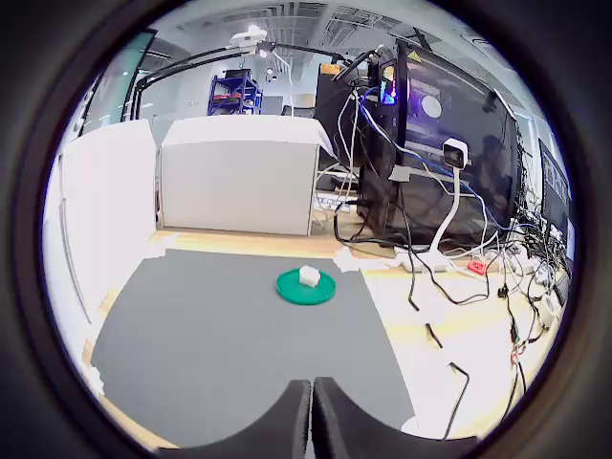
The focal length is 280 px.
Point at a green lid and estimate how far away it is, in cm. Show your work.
Position in the image: (298, 294)
Opposite edges: (277, 286), (335, 286)
Size in pixels = 335 − 277 = 58 px
Physical size ≈ 8.3 cm
Depth = focal length × physical size / size in pixels = 280 × 8.3 / 58 = 40.1 cm
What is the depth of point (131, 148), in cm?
34.8
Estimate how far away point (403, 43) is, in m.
0.351
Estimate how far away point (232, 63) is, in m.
4.358
